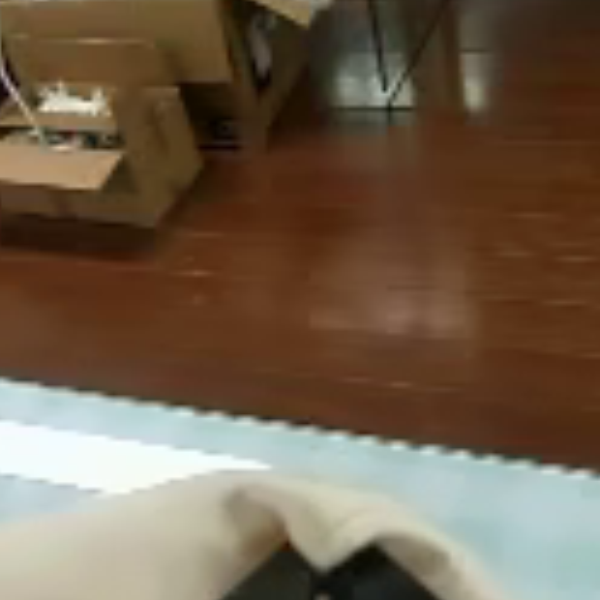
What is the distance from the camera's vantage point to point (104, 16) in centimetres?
268.3

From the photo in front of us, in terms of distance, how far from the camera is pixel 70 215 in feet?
9.008

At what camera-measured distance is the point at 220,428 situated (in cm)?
94.3

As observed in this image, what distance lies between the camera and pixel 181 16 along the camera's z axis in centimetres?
261.9

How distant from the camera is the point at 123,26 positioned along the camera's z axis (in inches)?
105.81

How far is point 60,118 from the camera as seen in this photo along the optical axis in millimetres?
2779

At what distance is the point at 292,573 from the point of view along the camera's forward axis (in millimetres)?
175
